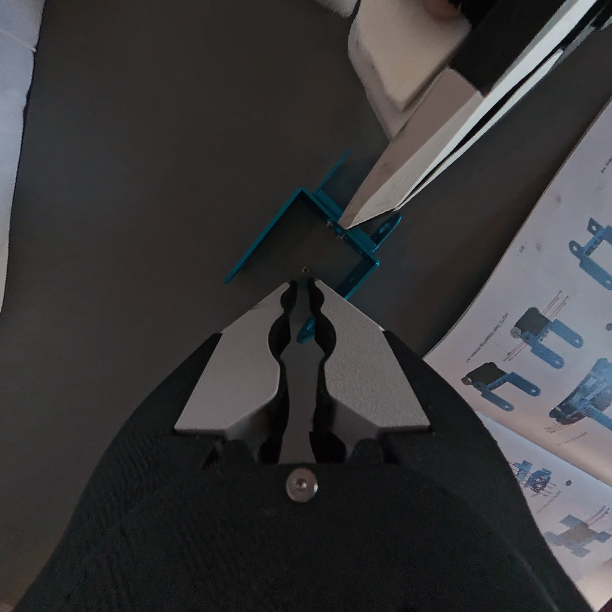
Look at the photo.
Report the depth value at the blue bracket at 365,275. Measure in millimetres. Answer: It's roughly 137 millimetres from the lens.
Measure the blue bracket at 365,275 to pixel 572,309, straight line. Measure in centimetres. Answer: Just about 14.5 centimetres.
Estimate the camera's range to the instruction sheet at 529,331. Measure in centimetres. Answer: Looks like 16.5 centimetres.
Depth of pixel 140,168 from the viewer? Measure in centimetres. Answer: About 13.6 centimetres from the camera.
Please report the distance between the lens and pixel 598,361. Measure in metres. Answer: Around 0.174 metres.
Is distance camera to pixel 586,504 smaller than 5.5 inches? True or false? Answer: False.
